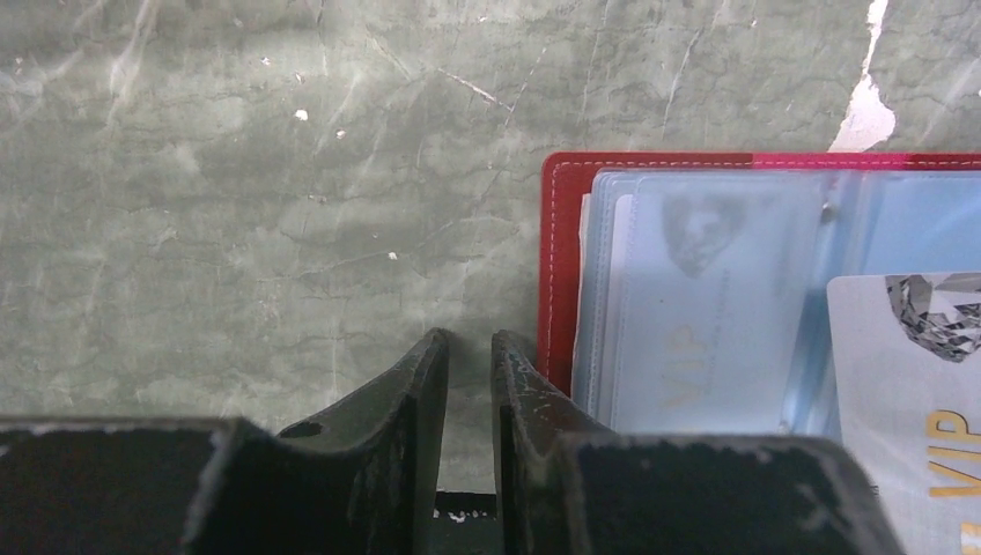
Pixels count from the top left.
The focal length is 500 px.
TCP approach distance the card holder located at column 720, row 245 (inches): 0.4
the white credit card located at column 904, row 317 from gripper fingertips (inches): 4.3
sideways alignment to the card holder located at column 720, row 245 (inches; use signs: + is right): 2.7
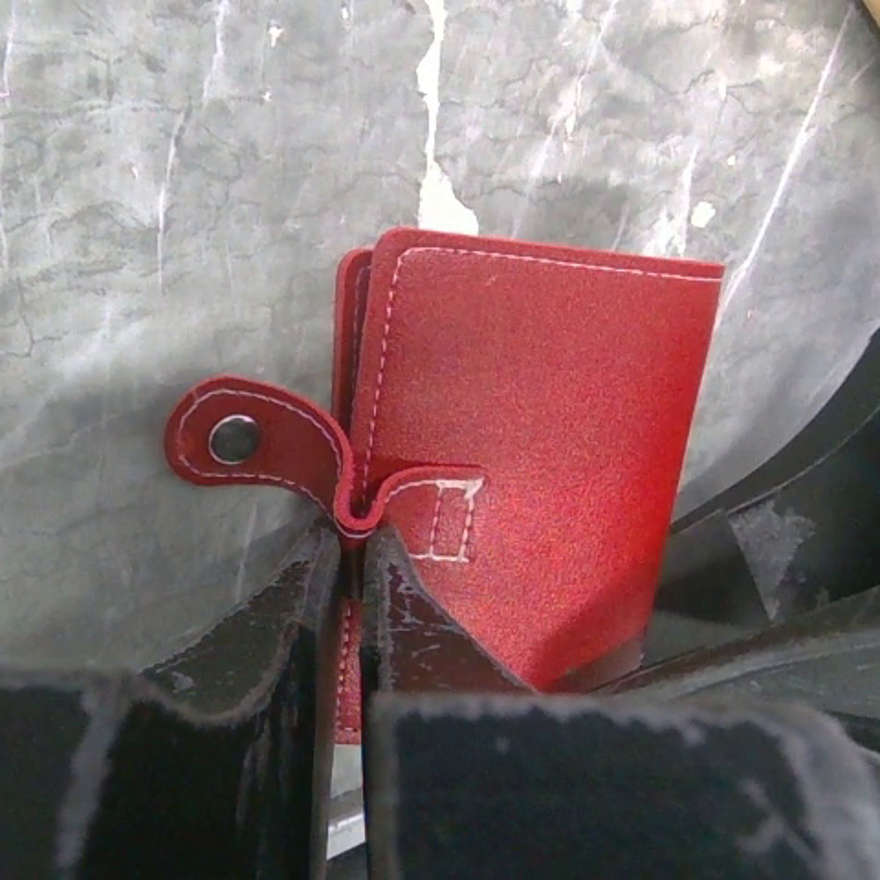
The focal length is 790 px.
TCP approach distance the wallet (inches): 0.5
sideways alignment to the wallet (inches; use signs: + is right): 1.0
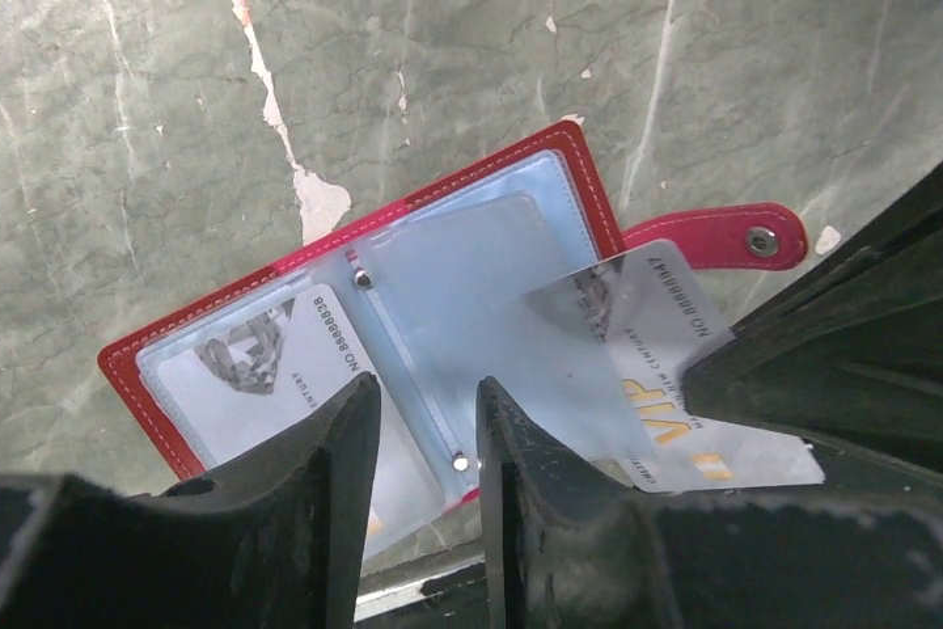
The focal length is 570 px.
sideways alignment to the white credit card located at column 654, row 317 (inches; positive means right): 2.2
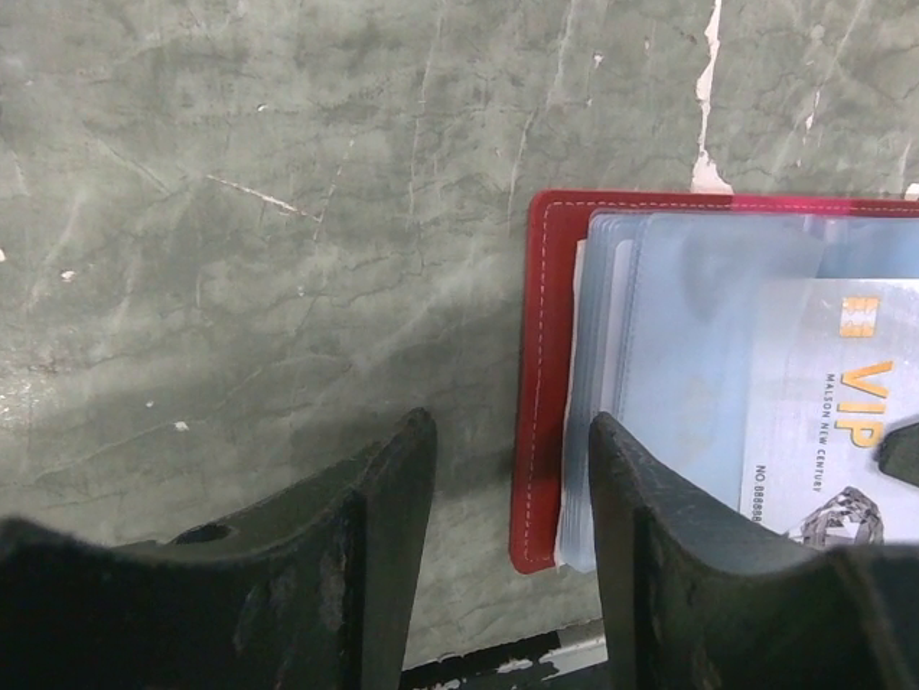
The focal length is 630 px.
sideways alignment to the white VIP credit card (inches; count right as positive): 3.6
